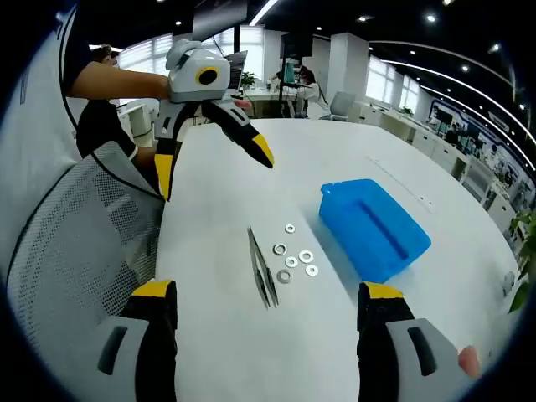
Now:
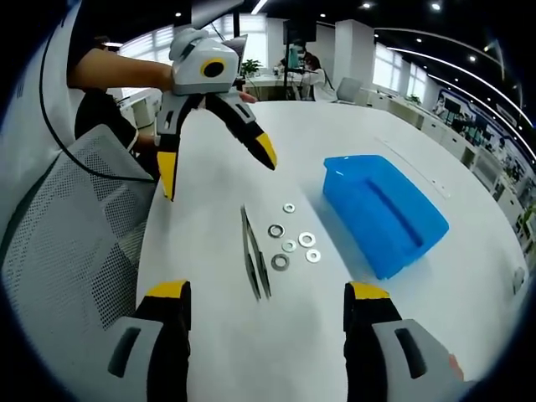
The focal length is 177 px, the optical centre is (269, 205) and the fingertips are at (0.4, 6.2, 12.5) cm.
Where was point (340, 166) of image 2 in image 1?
[335, 191]
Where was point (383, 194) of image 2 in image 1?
[373, 214]
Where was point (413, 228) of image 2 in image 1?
[399, 243]
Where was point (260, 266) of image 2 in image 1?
[267, 279]
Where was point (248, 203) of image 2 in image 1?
[253, 223]
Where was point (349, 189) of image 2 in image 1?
[343, 211]
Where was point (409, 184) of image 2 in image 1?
[397, 206]
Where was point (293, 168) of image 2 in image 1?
[293, 189]
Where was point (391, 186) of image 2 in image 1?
[380, 207]
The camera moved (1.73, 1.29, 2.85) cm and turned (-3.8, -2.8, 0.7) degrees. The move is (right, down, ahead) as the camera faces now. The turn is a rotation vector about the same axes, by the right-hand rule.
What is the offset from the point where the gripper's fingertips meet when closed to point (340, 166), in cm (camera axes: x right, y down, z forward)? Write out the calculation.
Match in image 1: (335, 191)
Lens distortion: too large to triangulate
Estimated depth ≈ 23.0 cm
Right of the camera ≈ 9.8 cm
Down from the camera ≈ -5.4 cm
From the fingertips = (right, down, depth) - fingertips = (9.8, -5.4, 23.0) - (0.4, 6.2, 12.5) = (9.4, -11.6, 10.5) cm
Would the fingertips close on that exact spot? no
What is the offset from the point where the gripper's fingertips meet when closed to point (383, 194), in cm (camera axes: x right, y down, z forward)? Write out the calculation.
Match in image 1: (373, 214)
Lens distortion: too large to triangulate
Estimated depth ≈ 24.6 cm
Right of the camera ≈ 18.6 cm
Down from the camera ≈ -1.7 cm
From the fingertips = (right, down, depth) - fingertips = (18.6, -1.7, 24.6) - (0.4, 6.2, 12.5) = (18.2, -7.9, 12.1) cm
Would the fingertips close on that exact spot? no
